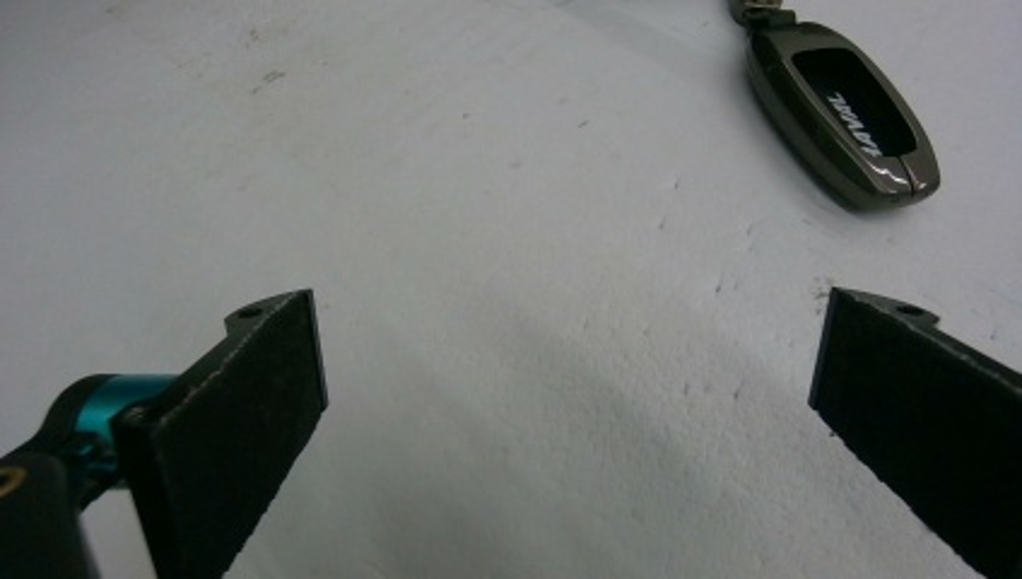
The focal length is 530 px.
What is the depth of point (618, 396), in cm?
14.0
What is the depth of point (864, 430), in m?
0.084
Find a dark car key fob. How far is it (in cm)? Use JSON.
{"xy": [840, 112], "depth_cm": 18.6}
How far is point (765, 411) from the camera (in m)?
0.137
